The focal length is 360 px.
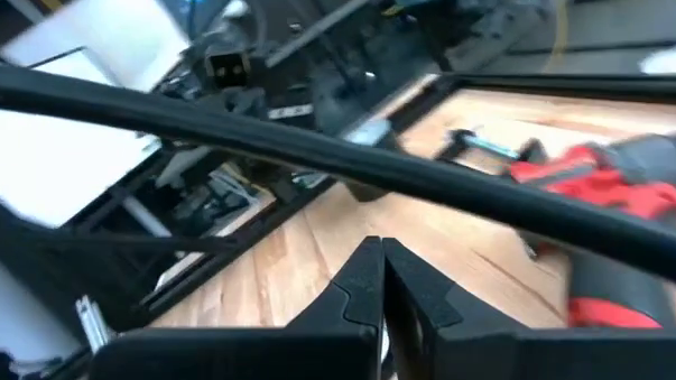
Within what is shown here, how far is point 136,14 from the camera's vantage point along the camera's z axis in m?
2.99

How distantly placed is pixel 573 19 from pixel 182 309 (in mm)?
3158

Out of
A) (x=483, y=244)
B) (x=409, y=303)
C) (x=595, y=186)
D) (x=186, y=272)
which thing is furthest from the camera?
(x=186, y=272)

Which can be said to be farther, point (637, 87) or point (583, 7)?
point (583, 7)

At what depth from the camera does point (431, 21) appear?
2199mm

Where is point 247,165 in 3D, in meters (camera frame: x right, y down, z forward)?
(-0.145, -0.040, 0.586)

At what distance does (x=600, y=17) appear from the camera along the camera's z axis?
2.35 meters

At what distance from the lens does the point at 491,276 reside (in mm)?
298

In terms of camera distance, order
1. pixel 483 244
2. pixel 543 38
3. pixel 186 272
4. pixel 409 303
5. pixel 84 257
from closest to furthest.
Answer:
1. pixel 409 303
2. pixel 483 244
3. pixel 84 257
4. pixel 186 272
5. pixel 543 38

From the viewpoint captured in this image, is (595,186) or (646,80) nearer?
(595,186)

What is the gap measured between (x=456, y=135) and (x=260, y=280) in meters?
0.34

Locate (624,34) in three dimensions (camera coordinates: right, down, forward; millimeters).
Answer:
(1637, -890, 1997)

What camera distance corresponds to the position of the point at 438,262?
346mm

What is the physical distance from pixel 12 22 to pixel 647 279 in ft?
12.88

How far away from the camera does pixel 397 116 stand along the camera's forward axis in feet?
2.30

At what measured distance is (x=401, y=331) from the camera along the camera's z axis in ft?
0.26

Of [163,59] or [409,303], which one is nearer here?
[409,303]

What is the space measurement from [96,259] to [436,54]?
226.1 cm

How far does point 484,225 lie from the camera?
34.7 centimetres

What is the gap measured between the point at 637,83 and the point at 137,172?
10.332 ft

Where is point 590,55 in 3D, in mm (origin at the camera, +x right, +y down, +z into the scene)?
(1472, -786, 2050)

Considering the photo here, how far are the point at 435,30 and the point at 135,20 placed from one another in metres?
2.43

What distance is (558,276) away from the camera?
26.2cm
